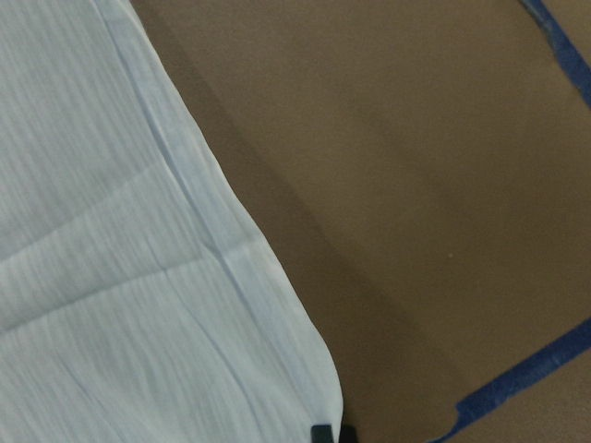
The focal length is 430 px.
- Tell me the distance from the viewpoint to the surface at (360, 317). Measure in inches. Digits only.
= 7.0
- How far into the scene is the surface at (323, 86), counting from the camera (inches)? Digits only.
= 7.3
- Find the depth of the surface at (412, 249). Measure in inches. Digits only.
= 7.1
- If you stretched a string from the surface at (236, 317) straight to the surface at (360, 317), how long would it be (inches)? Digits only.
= 2.0
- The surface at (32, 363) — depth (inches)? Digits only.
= 7.1
